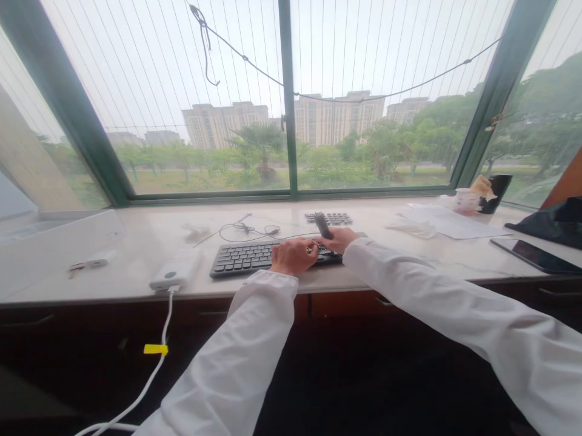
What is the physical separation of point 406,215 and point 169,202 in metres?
1.245

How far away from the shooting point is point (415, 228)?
2.007 feet

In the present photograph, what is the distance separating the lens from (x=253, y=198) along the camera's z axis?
113.5 centimetres

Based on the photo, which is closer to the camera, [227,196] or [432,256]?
[432,256]

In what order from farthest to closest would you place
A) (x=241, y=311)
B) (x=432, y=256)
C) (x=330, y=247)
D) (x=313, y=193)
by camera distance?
(x=313, y=193), (x=432, y=256), (x=330, y=247), (x=241, y=311)

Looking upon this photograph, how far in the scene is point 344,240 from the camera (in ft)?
1.318

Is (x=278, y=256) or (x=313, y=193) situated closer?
(x=278, y=256)

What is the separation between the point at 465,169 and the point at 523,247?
0.771 meters

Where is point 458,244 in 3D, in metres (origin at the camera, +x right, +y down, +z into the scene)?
(0.467, 0.098, 0.499)

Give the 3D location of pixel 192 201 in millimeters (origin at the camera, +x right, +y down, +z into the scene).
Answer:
(-593, -128, 1161)

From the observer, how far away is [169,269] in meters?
0.424

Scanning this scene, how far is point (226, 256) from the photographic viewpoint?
47.9 centimetres

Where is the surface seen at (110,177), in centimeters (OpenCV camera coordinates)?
(-91.0, -27.2, 98.9)

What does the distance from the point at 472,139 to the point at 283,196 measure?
1038 mm

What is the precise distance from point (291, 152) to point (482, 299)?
0.894 m

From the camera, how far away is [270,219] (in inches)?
31.45

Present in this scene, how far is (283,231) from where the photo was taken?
66.6cm

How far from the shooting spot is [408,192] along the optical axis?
111.2cm

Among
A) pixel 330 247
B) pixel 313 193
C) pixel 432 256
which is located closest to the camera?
pixel 330 247

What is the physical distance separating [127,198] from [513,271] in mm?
1587

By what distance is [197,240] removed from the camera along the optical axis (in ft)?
2.035

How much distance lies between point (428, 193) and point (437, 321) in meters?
1.099
